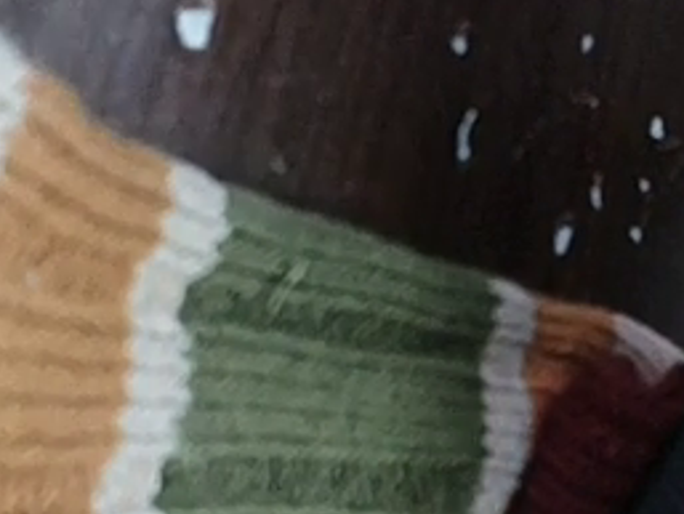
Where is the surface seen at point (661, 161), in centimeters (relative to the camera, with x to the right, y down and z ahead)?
(4.0, -1.3, 10.8)

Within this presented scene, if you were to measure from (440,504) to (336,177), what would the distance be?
0.095ft

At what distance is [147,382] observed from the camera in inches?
2.19

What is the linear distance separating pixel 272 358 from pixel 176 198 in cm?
1.3

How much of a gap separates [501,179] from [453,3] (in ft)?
0.06

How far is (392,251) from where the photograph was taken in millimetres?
74

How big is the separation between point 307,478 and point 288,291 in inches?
0.54

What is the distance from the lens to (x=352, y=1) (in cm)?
7.5

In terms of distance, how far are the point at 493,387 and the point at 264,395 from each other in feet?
0.09

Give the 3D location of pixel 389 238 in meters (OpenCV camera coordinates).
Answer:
(0.004, -0.002, 0.078)

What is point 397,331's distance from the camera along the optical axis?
0.236 ft

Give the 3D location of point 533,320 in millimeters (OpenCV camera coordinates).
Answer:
(19, 6, 87)

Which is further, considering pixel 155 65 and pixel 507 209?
pixel 507 209

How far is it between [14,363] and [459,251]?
0.05m

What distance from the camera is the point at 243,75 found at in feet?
0.22

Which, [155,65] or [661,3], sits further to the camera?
[661,3]

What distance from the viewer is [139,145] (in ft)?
0.20

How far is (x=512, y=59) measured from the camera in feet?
0.29

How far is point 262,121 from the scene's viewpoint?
2.73 inches

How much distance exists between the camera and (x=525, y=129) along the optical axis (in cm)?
9.0

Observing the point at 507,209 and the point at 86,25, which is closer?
the point at 86,25
